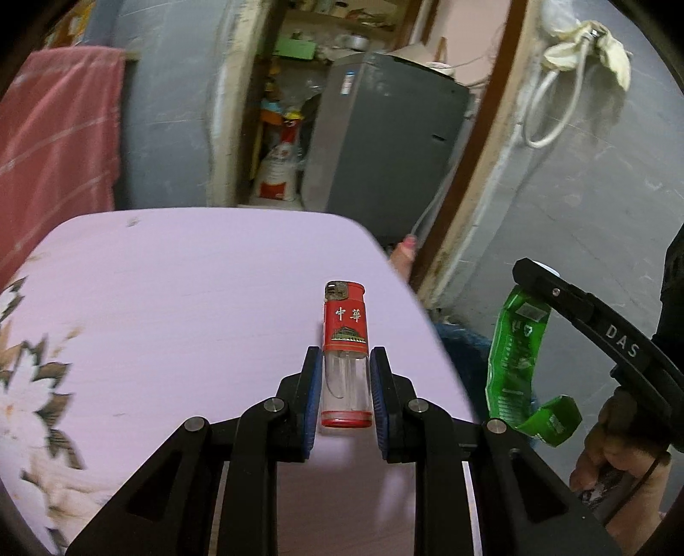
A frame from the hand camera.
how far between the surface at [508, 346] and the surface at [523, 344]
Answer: 12 millimeters
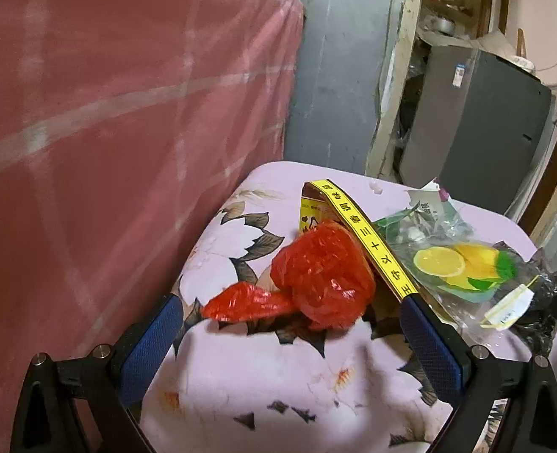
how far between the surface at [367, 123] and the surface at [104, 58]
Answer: 581 millimeters
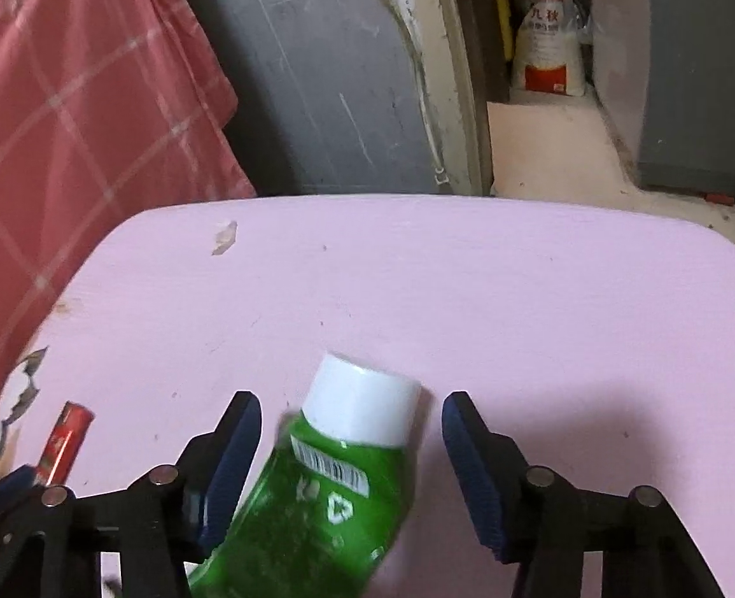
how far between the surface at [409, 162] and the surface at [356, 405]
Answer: 453 millimeters
